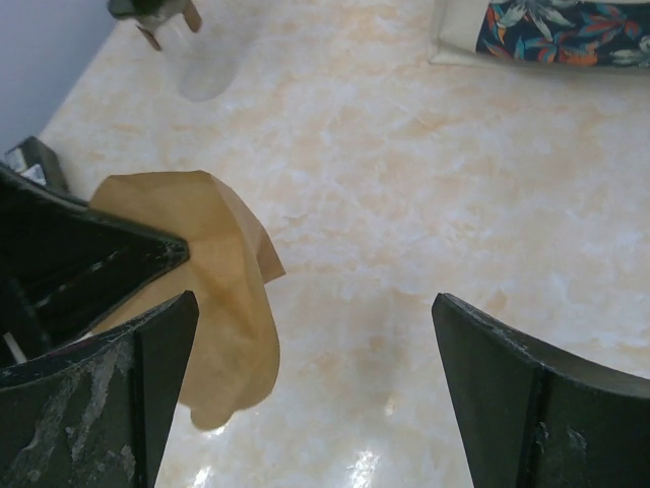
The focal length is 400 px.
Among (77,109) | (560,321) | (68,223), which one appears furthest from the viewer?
(77,109)

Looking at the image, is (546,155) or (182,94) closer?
(546,155)

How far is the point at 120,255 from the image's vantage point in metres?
0.182

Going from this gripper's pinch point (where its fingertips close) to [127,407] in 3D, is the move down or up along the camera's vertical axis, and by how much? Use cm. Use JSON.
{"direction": "down", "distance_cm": 1.8}

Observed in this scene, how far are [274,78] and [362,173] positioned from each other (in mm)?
199

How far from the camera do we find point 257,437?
0.351m

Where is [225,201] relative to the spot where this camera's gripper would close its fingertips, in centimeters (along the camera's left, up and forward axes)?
(4.1, 4.1, 3.2)

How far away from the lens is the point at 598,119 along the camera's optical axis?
1.275ft

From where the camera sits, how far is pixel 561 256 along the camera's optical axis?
0.348 meters

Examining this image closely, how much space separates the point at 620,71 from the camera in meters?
0.403

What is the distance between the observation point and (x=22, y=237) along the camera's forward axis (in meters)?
0.147

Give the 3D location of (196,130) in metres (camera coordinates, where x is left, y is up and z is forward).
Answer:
(0.168, 0.153, 0.520)

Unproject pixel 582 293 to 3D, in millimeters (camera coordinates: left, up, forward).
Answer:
(-217, -39, 332)

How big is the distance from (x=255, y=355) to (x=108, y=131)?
20.35 inches

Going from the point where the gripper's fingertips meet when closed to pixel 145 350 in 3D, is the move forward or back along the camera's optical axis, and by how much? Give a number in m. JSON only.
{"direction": "back", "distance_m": 0.045}

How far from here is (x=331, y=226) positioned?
16.34 inches

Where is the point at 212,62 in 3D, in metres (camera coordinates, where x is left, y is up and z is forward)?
(0.161, 0.265, 0.567)

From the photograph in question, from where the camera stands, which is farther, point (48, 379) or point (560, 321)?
point (560, 321)

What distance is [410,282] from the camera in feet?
1.219

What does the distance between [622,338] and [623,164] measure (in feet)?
0.537

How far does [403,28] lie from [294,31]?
6.04 inches

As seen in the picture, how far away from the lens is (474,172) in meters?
0.399

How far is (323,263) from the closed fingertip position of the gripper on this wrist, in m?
0.252

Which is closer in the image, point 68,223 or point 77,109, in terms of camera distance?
point 68,223

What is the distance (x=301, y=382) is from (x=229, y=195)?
229 mm

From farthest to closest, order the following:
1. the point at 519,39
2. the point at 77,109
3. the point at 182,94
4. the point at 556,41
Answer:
the point at 77,109 → the point at 182,94 → the point at 519,39 → the point at 556,41

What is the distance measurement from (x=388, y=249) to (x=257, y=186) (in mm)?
172
